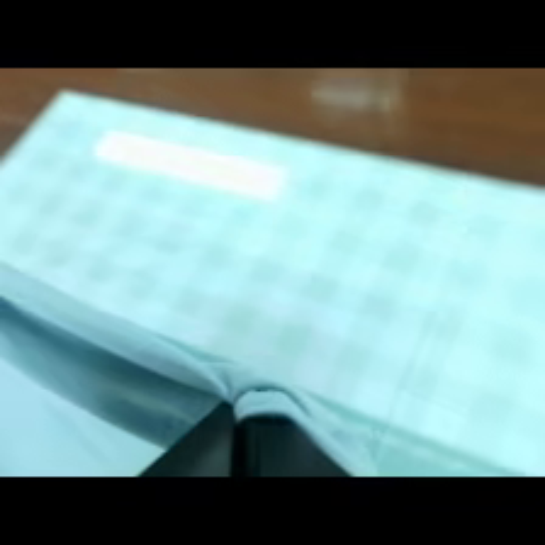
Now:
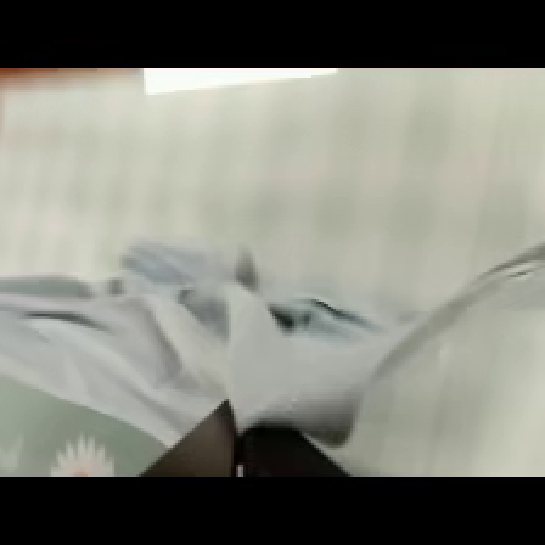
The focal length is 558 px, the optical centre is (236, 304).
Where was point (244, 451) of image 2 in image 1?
on the gripper
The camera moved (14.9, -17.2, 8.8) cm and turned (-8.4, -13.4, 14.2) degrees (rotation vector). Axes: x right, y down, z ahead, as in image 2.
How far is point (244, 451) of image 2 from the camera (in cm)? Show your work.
In image 1: it moves with the camera, so can't triangulate
Estimated depth ~ 17.7 cm
